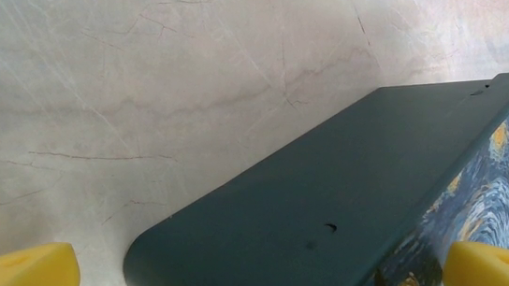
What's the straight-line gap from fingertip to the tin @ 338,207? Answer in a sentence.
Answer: The fingertips are 1.0 inches from the tin @ 338,207.
